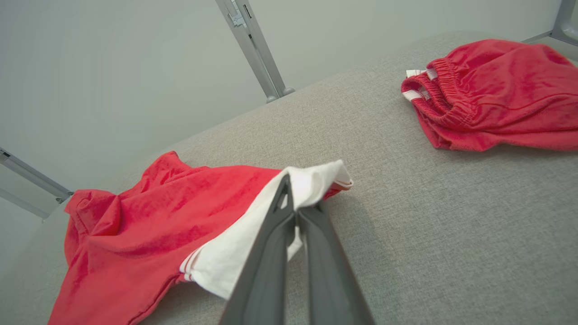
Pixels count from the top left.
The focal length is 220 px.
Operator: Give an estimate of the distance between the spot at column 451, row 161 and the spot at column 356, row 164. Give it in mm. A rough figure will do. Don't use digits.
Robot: eighty-nine millimetres
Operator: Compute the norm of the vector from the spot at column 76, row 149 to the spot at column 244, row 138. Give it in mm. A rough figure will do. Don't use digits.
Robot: seven hundred forty-seven millimetres
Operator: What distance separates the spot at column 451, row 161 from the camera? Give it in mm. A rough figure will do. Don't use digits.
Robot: two hundred ten millimetres
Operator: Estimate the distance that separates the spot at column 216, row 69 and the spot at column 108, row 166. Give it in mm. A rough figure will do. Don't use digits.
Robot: five hundred eighty millimetres
